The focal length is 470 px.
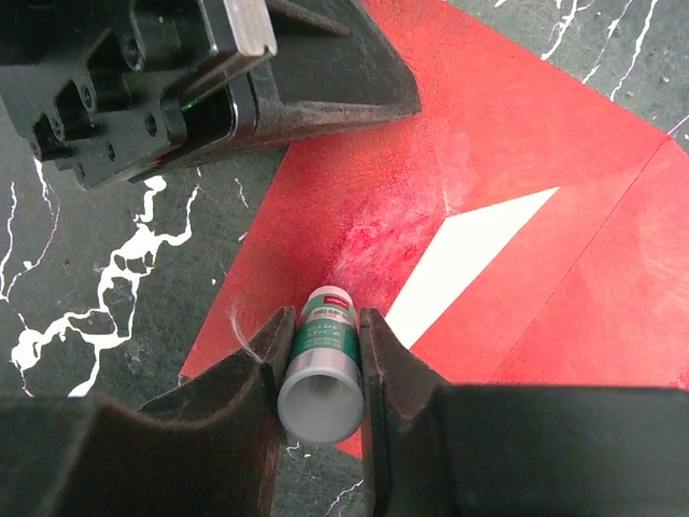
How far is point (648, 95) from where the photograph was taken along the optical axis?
0.491 ft

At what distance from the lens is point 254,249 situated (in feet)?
0.569

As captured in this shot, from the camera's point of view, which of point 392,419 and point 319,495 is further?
point 319,495

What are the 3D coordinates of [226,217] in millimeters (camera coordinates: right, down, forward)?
(-43, -15, 172)

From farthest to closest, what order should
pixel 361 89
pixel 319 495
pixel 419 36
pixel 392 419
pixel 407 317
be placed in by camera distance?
pixel 319 495, pixel 407 317, pixel 419 36, pixel 361 89, pixel 392 419

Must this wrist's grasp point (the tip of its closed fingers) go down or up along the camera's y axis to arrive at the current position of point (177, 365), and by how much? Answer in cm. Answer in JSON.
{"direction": "down", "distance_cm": 2.5}

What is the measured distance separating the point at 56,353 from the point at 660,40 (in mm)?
251

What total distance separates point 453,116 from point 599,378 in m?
0.113

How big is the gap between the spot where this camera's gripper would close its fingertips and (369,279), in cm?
2.8

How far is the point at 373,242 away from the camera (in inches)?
6.55

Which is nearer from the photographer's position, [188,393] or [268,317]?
[188,393]

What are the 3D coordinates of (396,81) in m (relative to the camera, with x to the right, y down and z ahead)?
(0.016, -0.053, 0.139)

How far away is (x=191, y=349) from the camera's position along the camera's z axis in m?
0.189

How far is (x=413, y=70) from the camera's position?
5.97 inches

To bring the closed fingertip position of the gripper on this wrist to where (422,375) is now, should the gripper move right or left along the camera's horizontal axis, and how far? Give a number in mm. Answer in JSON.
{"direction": "right", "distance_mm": 21}

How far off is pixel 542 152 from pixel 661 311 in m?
0.075

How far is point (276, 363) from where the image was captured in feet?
0.339

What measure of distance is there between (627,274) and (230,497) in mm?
157

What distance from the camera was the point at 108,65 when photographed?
7.6cm

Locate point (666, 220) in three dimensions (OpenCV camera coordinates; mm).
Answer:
(112, -13, 159)

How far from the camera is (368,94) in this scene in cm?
12.8

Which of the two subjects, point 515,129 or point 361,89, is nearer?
point 361,89

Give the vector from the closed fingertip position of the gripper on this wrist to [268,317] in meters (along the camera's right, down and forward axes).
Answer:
(-0.024, 0.003, 0.031)

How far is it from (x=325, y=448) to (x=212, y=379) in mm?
125

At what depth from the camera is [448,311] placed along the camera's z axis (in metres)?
0.172

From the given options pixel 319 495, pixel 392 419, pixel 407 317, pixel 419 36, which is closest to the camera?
pixel 392 419

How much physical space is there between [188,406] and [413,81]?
11.7cm
